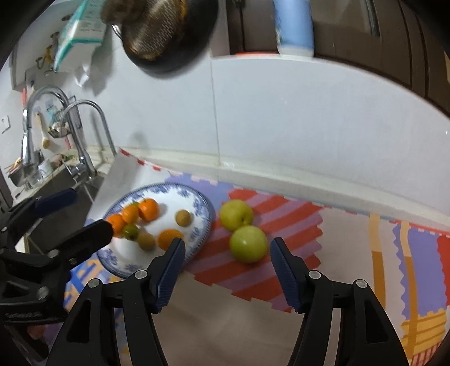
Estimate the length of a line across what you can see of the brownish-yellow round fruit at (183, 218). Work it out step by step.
Actual span ≈ 2.7 cm
Endpoints: (183, 209), (183, 226)
Span in the image = 226 - 209 = 17 px
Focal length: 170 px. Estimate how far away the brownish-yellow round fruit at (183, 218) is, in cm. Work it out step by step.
Distance from the camera = focal length · actual span / span in the image = 170 · 2.7 / 17 = 27.0 cm
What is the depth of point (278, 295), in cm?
17.8
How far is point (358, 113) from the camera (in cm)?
17.9
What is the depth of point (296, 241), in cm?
23.8
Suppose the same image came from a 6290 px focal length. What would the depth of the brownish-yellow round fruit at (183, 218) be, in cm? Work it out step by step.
Distance from the camera = focal length · actual span / span in the image = 6290 · 2.7 / 17 = 999.0 cm
